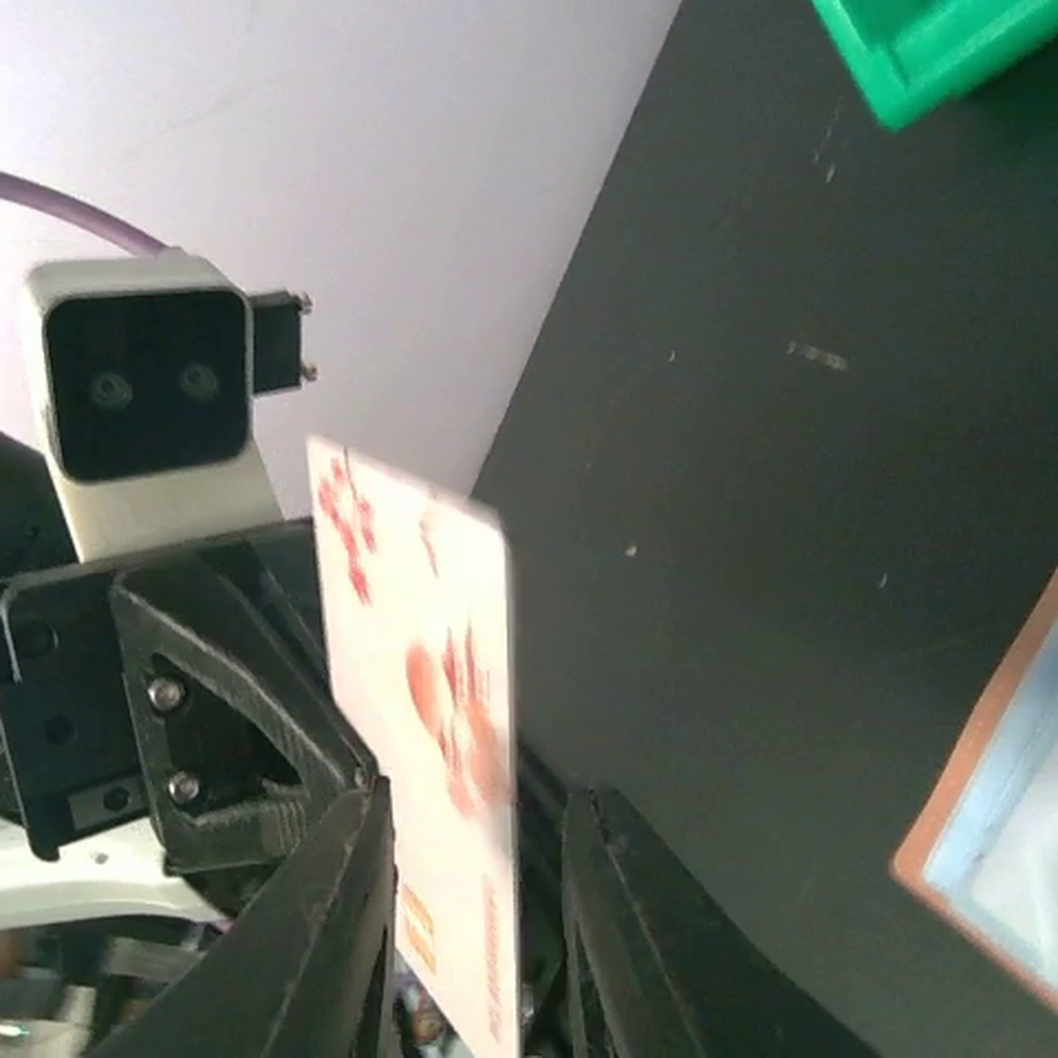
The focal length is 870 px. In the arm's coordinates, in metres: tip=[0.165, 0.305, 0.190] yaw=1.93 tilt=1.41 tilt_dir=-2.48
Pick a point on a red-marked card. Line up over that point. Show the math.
Red-marked card: at (415, 594)
Spot straight below the gripper: right of the picture
Error right in the picture ≈ 0.002 m
Error up in the picture ≈ 0.028 m
Picture right, in the arm's axes = (cos(yaw), sin(yaw)) = (cos(1.93), sin(1.93)) = (-0.352, 0.936)
Picture up, in the arm's axes = (-sin(yaw), cos(yaw)) = (-0.936, -0.352)
Move = error right · picture right + error up · picture up = 0.002 · (-0.352, 0.936) + 0.028 · (-0.936, -0.352) = (-0.027, -0.008) m
Target = tip + move = (0.165, 0.305) + (-0.027, -0.008) = (0.138, 0.297) m
Distance to move = √((-0.027)² + (-0.008)²) = 0.028 m
Lined up to begin with (within 0.02 m)? 0.028 ≥ 0.02, so no
